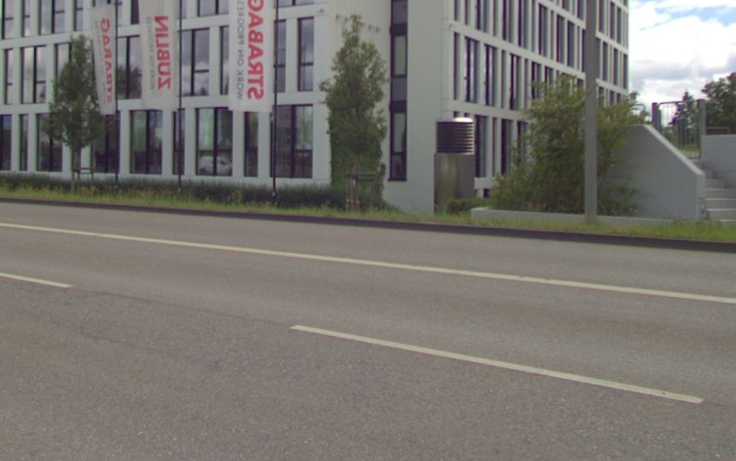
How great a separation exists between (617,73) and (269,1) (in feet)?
168

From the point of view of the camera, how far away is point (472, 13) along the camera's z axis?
126 feet

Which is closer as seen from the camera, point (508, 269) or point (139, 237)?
point (508, 269)

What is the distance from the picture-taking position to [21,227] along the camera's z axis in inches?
568

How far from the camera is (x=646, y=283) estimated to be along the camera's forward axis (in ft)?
27.7

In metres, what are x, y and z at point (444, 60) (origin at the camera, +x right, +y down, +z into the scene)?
(3.36, -7.35, 36.22)

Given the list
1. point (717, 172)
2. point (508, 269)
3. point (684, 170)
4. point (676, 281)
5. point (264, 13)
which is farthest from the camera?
point (264, 13)

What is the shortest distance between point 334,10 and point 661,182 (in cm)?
1821

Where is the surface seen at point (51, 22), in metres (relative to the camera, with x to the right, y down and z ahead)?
(-16.36, -10.39, 39.40)

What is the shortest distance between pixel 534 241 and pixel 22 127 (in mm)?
36131

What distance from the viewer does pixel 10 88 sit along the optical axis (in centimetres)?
4096

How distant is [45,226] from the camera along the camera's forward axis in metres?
14.5

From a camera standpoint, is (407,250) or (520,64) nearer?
(407,250)

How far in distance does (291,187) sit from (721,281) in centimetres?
2538

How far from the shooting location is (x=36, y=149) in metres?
40.5

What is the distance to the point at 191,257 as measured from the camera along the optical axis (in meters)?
10.3

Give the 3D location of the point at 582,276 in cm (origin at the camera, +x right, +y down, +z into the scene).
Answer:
(222, 45, 904)

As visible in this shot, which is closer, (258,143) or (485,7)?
(258,143)

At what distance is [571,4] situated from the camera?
55932 millimetres

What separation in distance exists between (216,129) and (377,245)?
25113 mm

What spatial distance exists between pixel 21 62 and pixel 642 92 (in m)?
33.6

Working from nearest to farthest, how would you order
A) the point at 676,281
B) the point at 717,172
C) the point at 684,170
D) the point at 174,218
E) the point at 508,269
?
the point at 676,281 < the point at 508,269 < the point at 174,218 < the point at 684,170 < the point at 717,172

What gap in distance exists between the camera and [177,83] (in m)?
27.1
